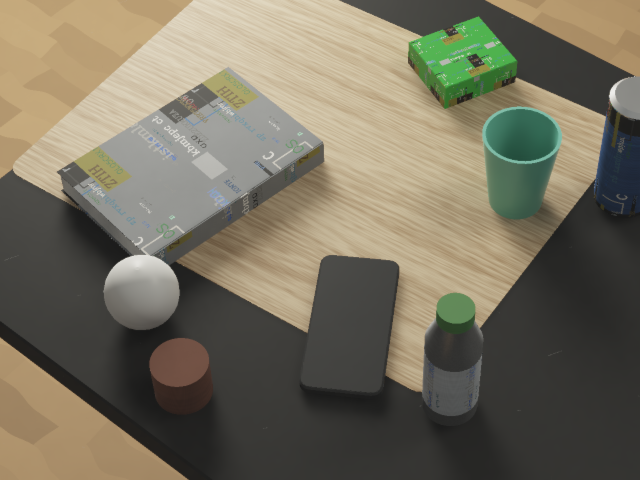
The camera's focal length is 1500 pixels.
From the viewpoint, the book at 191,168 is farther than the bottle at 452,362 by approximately 23 centimeters.
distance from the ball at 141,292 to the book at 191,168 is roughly 17 centimeters
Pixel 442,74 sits 146 centimeters from the camera.
